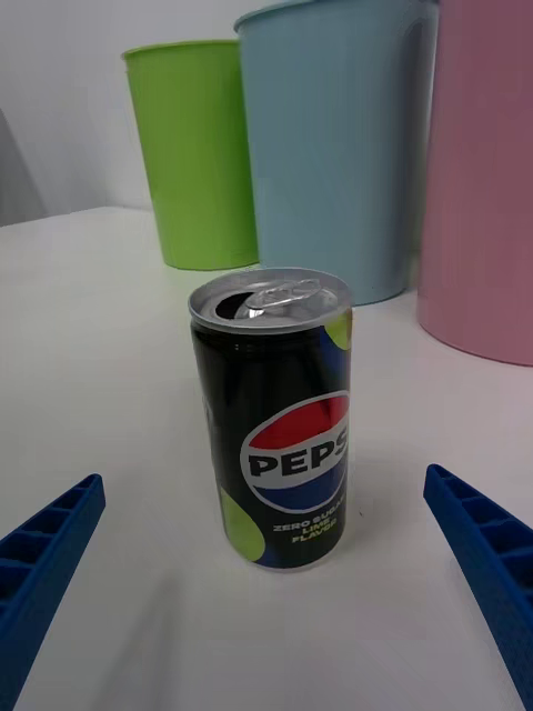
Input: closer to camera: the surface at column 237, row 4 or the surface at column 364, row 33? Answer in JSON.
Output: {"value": "surface at column 364, row 33"}
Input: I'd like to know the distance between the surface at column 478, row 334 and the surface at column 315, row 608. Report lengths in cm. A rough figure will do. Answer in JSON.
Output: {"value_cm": 21}
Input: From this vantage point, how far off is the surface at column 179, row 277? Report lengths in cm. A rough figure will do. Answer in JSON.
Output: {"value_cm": 50}
